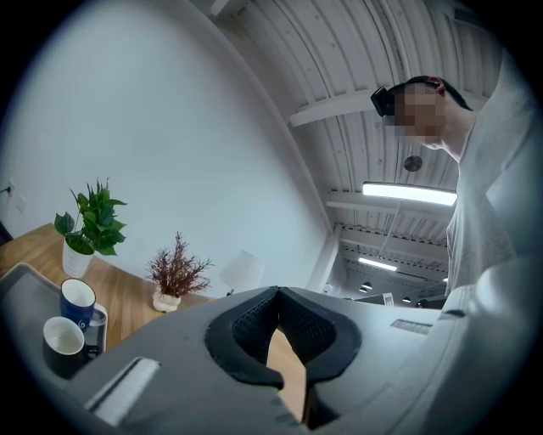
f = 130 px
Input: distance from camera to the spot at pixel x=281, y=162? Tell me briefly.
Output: 1.53 m or so.
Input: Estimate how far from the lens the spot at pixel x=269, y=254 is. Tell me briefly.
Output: About 1.53 m from the camera.
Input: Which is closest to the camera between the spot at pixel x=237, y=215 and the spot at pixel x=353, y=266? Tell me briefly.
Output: The nearer one is the spot at pixel x=237, y=215.
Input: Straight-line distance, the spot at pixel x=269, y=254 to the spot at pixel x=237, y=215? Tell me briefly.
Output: They're about 0.65 m apart.
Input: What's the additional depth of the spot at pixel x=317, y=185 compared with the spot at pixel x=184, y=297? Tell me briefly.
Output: Approximately 1.58 m.
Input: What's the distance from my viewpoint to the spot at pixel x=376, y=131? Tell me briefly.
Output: Around 1.13 m.
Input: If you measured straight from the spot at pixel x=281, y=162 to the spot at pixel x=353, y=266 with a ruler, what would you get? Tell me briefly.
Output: About 3.63 m.
